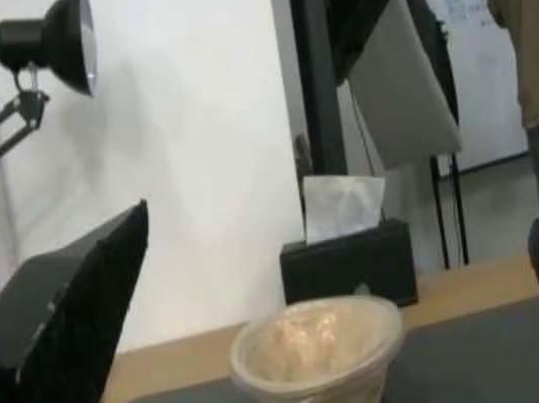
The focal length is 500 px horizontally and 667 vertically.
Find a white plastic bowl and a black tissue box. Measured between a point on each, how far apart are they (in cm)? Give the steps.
White plastic bowl: pixel (318, 393), depth ≈ 33.9 cm
Black tissue box: pixel (369, 261), depth ≈ 73.4 cm
Offset in the image plane ≈ 10.4 cm
Depth offset = 73.4 − 33.9 = 39.5 cm
Total distance = √(offset in the image plane² + depth offset²) = √(10.4² + 39.5²) = 40.8 cm
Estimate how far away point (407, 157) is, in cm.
218.8
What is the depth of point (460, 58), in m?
2.889
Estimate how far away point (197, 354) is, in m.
0.827
